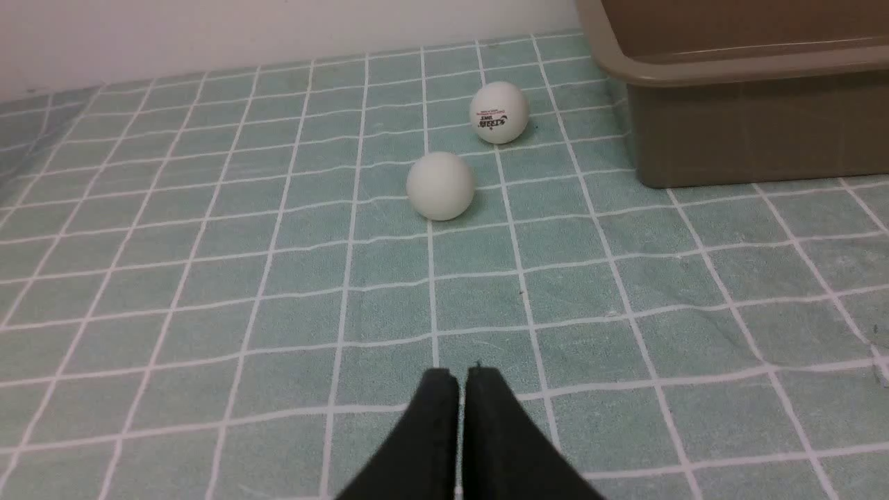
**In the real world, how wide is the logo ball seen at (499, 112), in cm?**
Around 3.9 cm across.

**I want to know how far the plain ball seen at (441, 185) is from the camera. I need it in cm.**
Its depth is about 35.1 cm.

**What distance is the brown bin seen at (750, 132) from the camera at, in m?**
Roughly 0.333 m from the viewpoint.

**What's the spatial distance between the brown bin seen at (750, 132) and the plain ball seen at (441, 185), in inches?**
6.5 in or so.

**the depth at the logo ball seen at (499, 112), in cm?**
The depth is 40.6 cm.

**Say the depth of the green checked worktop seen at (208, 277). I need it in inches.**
The depth is 13.7 in.

